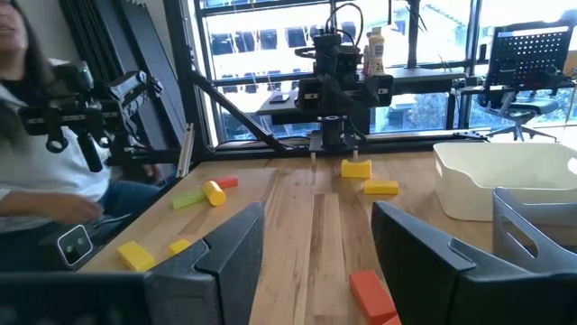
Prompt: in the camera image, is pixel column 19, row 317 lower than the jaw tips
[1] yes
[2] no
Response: 1

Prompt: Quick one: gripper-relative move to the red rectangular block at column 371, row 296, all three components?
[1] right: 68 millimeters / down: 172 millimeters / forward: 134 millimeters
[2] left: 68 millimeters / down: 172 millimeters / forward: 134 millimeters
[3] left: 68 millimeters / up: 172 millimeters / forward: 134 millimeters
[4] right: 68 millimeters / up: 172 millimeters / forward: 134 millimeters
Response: 1

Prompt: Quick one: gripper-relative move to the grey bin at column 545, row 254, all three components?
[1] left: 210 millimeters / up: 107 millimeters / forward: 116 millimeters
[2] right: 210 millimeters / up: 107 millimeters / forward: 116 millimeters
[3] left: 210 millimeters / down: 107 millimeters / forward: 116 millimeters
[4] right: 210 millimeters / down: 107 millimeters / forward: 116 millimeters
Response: 4

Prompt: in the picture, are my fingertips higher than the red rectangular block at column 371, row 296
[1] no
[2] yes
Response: 2

